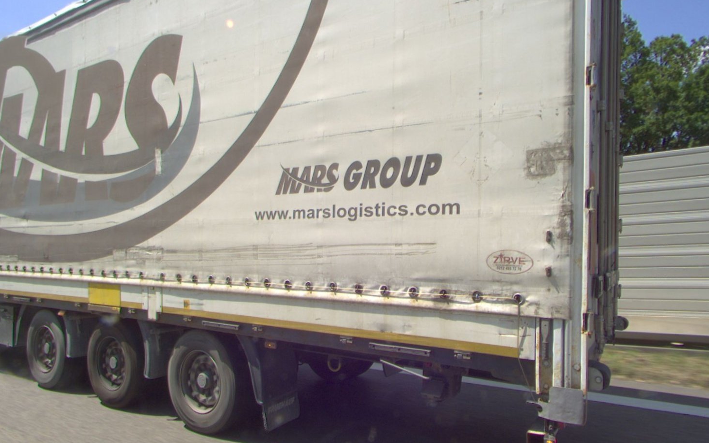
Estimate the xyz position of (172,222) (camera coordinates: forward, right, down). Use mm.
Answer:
(4075, -1563, 12)

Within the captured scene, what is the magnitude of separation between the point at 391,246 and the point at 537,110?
1.10m

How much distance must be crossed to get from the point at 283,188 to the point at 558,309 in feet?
6.48

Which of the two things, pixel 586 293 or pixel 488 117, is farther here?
pixel 488 117

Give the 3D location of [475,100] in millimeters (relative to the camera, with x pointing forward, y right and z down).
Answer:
(2749, 685, -655)

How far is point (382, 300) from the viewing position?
2985 mm

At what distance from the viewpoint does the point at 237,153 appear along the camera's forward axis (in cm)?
370

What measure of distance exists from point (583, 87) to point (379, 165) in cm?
120

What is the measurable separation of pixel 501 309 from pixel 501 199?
58 centimetres

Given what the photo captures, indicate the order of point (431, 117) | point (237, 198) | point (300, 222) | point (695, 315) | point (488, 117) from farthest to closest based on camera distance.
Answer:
point (695, 315), point (237, 198), point (300, 222), point (431, 117), point (488, 117)

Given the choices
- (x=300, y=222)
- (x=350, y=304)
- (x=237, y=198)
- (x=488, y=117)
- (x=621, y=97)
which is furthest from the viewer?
(x=237, y=198)

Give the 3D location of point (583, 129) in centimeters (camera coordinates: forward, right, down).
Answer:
(247, 117, -45)

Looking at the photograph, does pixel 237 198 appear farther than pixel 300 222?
Yes

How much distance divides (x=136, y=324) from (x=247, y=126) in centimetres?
219

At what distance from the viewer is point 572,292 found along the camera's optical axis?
2.41 m

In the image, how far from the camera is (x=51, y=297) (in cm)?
519

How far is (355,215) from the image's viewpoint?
3.05m

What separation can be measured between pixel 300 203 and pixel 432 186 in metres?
0.99

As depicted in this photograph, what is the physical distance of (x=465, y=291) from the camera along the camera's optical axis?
2.70 m

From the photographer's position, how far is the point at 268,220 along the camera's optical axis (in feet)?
11.5

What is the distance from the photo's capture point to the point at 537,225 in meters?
2.55

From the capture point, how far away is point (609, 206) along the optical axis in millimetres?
2351

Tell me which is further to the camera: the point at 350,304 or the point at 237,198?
the point at 237,198
